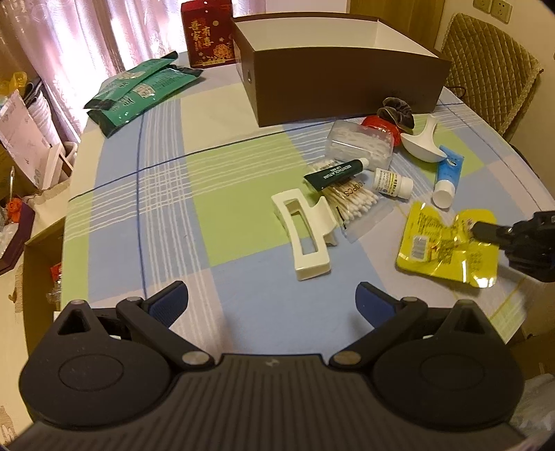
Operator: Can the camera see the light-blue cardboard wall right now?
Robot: No
Operator: Need depth of the yellow packet from the camera. Tell me briefly. Not visible? Then just say "missing".
Robot: Around 20.8 cm.
Operator: What's the camera depth reading for the brown box at [343, 83]? Tell me briefly. Not visible? Then just say "missing".
Robot: 31.7 cm or so.
Operator: How much distance separates the camera from the spot at pixel [217, 341]? Tell me briefly.
Robot: The spot at pixel [217, 341] sits about 20.1 cm away.
